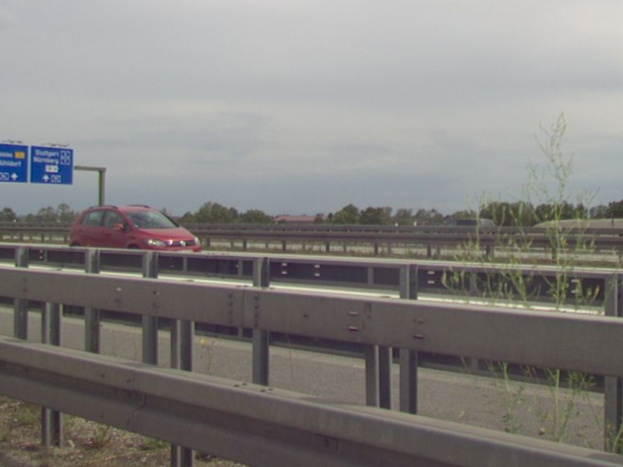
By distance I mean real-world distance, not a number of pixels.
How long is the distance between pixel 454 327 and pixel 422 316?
3.58ft

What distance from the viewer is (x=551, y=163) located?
399cm

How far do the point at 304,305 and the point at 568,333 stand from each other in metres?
4.45

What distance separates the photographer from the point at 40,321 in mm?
11668

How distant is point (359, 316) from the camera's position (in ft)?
38.9

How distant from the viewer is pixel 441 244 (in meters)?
24.2

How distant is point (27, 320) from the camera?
11824 millimetres

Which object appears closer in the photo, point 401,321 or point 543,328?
point 543,328

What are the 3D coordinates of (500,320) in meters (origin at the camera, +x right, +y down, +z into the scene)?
(2.47, 1.09, 11.10)

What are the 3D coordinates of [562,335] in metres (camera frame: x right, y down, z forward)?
(2.95, 1.16, 10.01)

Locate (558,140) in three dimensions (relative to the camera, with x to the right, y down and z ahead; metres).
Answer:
(1.17, -0.43, 3.98)

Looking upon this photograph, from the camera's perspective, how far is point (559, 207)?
155 inches

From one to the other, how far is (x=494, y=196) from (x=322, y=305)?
890 centimetres

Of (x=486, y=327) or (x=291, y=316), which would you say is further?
(x=291, y=316)

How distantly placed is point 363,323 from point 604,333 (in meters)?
2.95

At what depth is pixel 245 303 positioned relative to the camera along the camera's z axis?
13.6 metres

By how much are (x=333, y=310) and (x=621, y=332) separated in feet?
14.0

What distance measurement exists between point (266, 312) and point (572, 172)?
857 centimetres

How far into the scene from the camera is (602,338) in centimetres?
957

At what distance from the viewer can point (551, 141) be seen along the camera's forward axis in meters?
4.04
